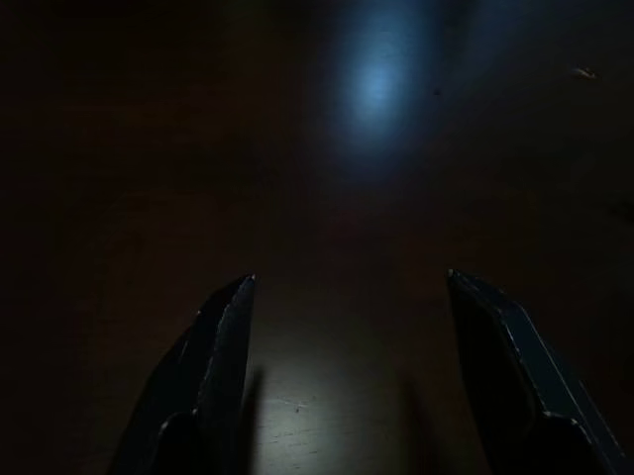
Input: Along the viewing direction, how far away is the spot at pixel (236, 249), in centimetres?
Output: 17.6 cm, roughly.
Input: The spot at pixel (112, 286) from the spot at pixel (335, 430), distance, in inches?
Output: Around 4.0 in, point to point.
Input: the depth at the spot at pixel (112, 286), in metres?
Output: It's roughly 0.160 m from the lens.
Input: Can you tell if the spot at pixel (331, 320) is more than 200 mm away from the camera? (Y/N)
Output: N.
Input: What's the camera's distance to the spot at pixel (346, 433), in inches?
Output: Depth: 5.2 in.
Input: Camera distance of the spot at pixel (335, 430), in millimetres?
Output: 132 mm or so.
